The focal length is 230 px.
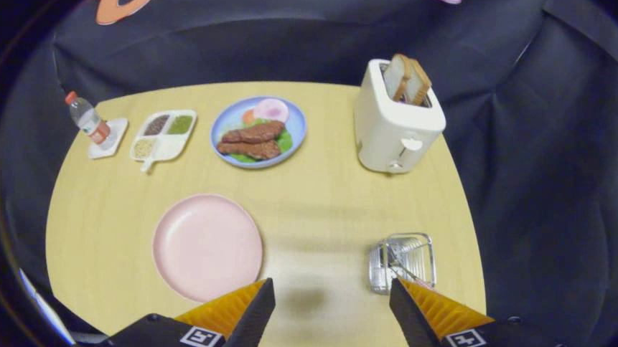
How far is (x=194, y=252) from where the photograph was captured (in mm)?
343

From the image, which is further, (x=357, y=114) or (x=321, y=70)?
(x=321, y=70)

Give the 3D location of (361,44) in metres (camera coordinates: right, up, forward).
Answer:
(0.137, 0.441, 0.570)

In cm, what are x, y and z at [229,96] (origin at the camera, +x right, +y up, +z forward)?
(-21.9, 23.7, 56.4)

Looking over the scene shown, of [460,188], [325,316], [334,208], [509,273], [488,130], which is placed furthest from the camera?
[488,130]

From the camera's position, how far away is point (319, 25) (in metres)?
0.517

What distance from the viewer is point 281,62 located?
24.48 inches

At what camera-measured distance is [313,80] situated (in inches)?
27.05

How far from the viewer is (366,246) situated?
0.381 metres

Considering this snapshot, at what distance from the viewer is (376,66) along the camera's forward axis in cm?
40.4

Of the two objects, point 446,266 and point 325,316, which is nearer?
point 325,316

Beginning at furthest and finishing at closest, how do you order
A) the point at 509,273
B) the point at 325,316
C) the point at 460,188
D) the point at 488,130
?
the point at 488,130 → the point at 509,273 → the point at 460,188 → the point at 325,316

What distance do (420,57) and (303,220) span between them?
662 millimetres

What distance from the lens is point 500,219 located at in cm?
61.3

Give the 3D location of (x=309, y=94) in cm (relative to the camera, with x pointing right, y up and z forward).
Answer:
(-0.5, 24.2, 58.5)

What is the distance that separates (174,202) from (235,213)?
0.142 m

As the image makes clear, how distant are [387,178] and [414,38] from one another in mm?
515

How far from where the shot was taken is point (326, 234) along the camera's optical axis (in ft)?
1.276

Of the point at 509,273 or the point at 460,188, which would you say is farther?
the point at 509,273

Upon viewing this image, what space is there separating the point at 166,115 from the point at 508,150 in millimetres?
1073

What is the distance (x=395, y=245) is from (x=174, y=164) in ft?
1.546

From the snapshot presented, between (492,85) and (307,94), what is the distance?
2.327 feet

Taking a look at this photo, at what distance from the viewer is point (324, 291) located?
333mm
